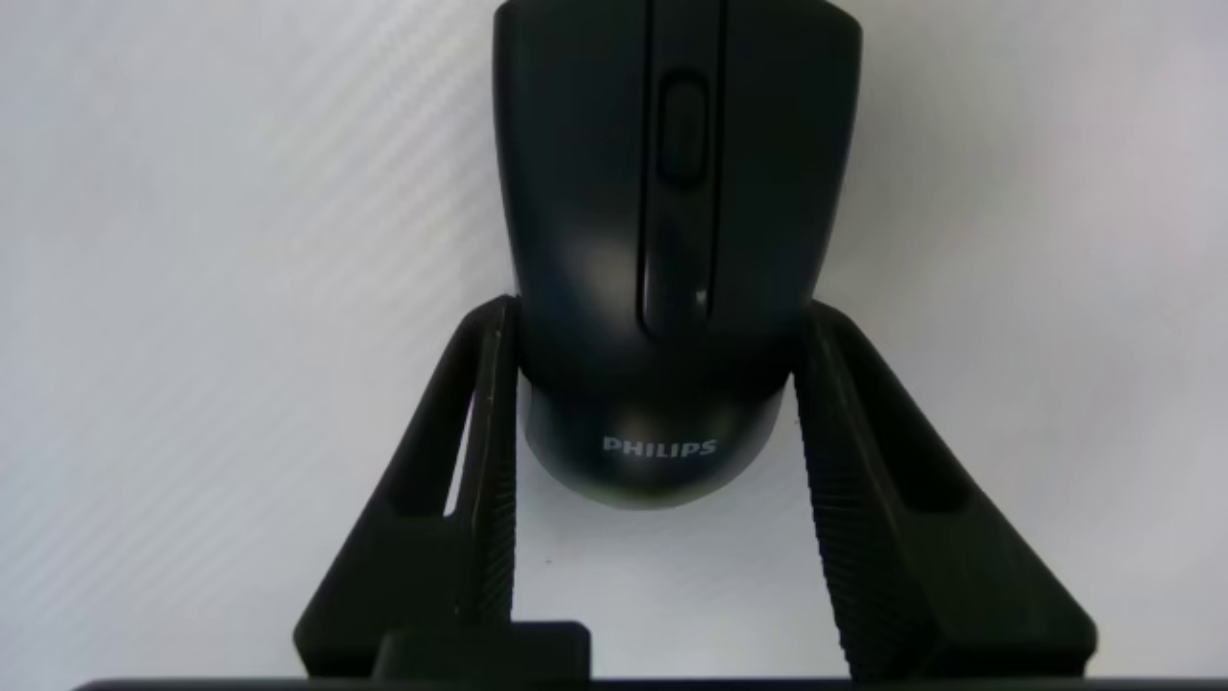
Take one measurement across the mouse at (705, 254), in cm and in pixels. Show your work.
Physical size: about 5.1 cm
Edge pixels: (513, 254), (824, 254)
Size in pixels = 824 - 513 = 311 px
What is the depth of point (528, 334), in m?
0.110
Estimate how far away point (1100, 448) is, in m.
0.156
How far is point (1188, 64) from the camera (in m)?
0.117
